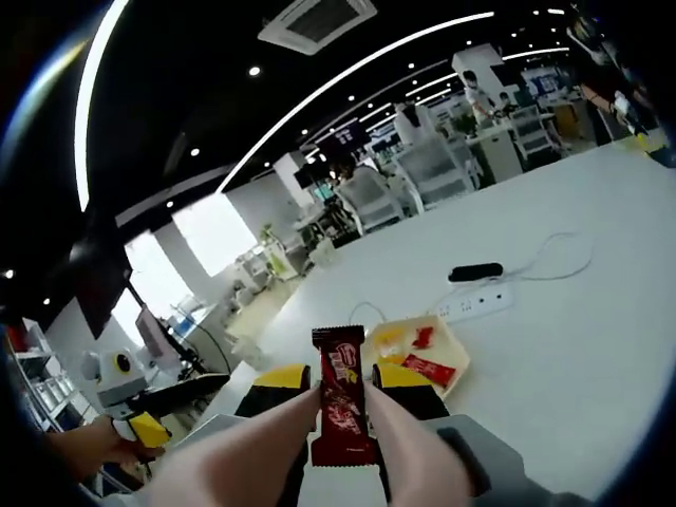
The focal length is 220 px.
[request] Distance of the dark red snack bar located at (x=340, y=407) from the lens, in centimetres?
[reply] ~9.5 cm
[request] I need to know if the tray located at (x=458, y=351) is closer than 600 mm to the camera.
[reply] yes
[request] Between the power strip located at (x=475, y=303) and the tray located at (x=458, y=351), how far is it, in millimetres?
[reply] ~117 mm
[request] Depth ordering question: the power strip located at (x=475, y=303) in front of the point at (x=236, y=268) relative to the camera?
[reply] yes
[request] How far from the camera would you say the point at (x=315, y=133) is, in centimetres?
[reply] ~528.8 cm
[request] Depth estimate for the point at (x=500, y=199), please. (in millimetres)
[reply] ~566 mm
